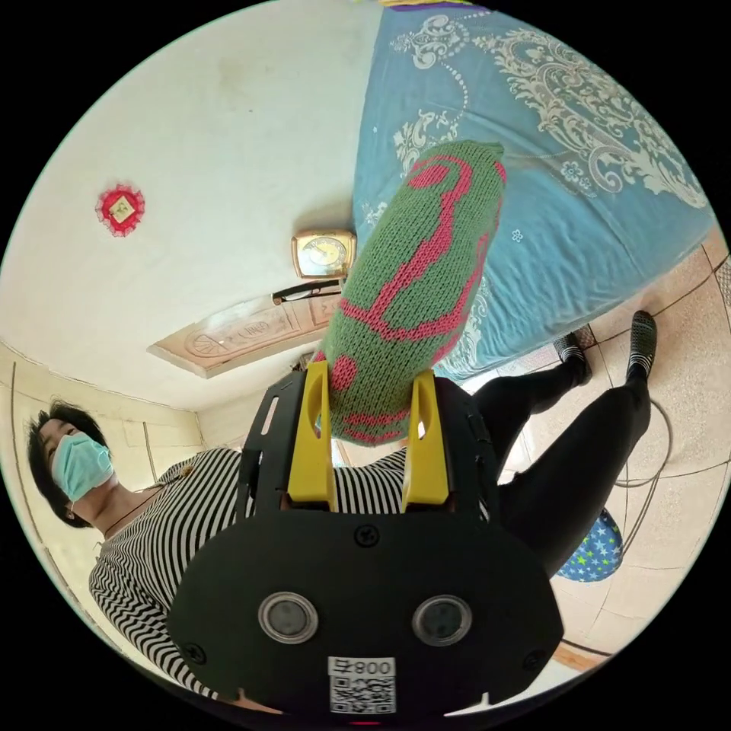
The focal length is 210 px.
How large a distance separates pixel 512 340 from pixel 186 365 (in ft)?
7.76

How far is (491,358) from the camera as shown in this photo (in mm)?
449

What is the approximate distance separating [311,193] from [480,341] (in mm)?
893

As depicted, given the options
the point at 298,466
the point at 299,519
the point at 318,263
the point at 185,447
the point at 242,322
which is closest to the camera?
the point at 299,519

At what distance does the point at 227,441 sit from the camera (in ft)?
8.76

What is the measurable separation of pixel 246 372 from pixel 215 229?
1847mm

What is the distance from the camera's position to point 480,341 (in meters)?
0.44

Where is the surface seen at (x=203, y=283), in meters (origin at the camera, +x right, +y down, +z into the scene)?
(-0.893, -0.474, 0.897)

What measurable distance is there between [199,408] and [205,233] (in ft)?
9.67

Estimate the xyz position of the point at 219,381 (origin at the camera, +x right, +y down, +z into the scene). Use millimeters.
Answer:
(-1735, 126, 2141)

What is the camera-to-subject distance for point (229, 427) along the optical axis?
2721 millimetres

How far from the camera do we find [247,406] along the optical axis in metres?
2.82

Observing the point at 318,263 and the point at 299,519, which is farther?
the point at 318,263

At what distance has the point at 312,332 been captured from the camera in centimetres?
216.1

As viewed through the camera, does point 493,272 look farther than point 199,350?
No

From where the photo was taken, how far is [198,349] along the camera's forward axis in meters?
1.53

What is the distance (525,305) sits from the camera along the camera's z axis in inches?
12.16

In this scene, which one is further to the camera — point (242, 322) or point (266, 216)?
point (242, 322)

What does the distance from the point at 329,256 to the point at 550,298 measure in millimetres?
1068

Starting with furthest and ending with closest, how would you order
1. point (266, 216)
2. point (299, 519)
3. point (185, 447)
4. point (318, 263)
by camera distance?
point (185, 447) > point (318, 263) > point (266, 216) > point (299, 519)

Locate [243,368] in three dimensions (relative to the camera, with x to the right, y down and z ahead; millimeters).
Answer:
(-1349, -31, 2077)

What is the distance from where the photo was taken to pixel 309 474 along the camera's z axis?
65mm

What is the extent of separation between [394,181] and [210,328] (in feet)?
5.20
